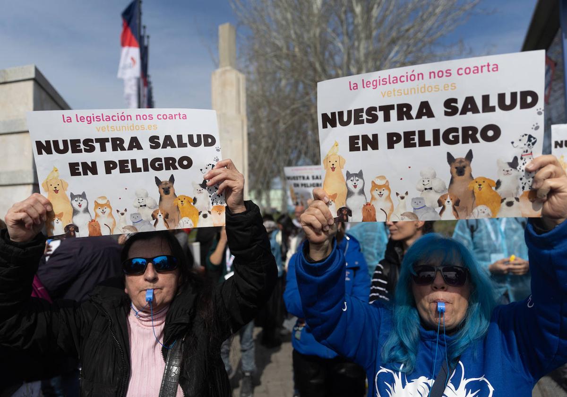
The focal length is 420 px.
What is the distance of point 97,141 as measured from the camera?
6.33ft

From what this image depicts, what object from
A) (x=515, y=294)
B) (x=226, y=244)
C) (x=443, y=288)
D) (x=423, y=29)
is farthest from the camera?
(x=423, y=29)

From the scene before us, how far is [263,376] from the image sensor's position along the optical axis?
504cm

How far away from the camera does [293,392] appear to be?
442cm

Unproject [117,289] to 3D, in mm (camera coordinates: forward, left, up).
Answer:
(2043, 810, -447)

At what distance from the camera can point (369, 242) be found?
4699 mm

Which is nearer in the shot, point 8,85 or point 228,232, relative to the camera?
point 228,232

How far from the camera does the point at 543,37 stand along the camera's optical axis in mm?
7535

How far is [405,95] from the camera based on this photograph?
1640 mm

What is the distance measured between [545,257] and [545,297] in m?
0.18

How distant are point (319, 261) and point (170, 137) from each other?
894 mm

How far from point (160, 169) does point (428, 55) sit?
47.3 feet

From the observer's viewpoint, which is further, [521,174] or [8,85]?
[8,85]

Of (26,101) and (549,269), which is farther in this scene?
(26,101)

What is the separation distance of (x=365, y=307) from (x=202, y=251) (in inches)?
180

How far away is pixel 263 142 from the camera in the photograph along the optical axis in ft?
56.1

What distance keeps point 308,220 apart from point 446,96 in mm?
698

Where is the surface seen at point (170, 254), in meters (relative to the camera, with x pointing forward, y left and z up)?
(2.06, 0.56, -0.28)

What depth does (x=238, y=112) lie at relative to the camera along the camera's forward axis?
8.44 meters

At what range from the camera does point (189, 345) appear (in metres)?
1.87

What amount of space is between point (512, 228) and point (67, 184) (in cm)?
354

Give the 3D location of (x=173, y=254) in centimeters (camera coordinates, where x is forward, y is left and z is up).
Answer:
(207, 55, -28)

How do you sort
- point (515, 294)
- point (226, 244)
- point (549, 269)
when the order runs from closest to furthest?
point (549, 269), point (515, 294), point (226, 244)
